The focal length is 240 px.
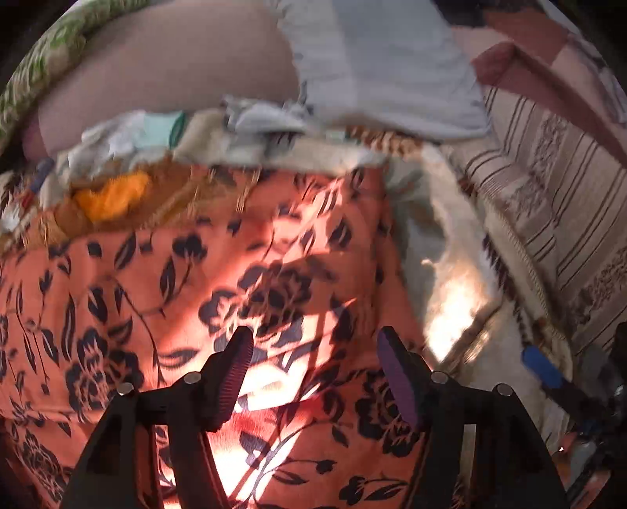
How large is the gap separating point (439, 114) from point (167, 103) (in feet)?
1.197

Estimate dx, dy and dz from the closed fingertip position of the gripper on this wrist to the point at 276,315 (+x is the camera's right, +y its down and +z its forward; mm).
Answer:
(-22, -6, 17)

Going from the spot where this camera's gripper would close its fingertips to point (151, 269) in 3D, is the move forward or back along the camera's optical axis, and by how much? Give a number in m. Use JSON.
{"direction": "forward", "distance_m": 0.022}

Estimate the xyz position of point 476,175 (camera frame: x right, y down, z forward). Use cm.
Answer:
(27.9, -15.8, 31.7)

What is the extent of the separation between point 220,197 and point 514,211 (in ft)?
1.441

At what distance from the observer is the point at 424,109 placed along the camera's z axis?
230mm

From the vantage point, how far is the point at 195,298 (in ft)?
0.507

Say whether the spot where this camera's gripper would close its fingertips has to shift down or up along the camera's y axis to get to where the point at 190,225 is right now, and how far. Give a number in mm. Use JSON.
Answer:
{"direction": "up", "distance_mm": 71}

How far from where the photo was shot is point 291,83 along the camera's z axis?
0.824 feet

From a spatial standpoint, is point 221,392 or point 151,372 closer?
point 221,392

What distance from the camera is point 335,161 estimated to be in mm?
275

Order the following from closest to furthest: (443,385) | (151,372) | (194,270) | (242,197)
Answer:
(443,385) < (151,372) < (194,270) < (242,197)

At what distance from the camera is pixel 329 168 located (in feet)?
0.879

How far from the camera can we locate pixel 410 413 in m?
0.066

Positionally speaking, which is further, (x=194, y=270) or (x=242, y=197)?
(x=242, y=197)

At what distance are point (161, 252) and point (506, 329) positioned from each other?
1.203ft

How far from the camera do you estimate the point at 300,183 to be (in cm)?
22.7

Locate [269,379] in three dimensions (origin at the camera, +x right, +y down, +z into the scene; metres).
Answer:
(-0.026, 0.067, 0.132)

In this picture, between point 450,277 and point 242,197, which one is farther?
point 450,277

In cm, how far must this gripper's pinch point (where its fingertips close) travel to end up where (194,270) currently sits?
10.0

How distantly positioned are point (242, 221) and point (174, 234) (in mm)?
59

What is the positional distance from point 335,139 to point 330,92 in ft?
0.285

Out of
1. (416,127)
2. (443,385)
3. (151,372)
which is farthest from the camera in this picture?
(416,127)

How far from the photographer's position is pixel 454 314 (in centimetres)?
22.4

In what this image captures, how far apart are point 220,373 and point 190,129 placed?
282 mm

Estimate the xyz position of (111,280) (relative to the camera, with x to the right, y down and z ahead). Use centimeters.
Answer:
(-15.4, 0.9, 13.6)

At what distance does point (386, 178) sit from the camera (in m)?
0.275
